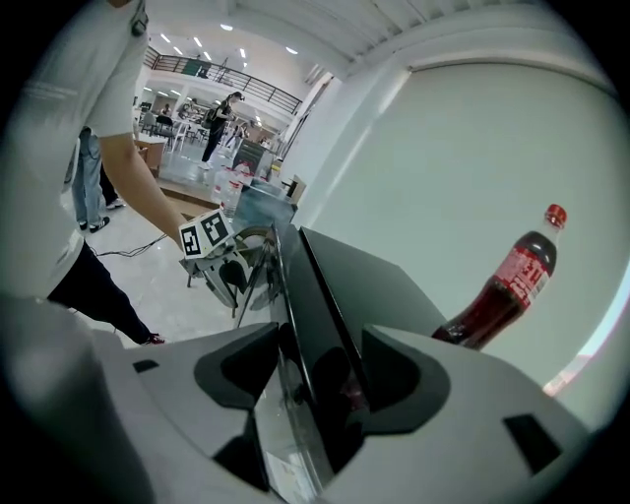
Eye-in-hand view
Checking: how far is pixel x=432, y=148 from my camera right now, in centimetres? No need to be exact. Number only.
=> 59
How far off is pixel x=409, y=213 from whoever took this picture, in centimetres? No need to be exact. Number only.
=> 68
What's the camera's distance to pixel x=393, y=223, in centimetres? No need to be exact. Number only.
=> 75
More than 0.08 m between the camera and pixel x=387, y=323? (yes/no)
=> Yes.
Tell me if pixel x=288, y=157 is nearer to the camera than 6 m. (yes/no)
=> Yes.
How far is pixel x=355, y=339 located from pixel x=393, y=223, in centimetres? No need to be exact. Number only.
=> 77
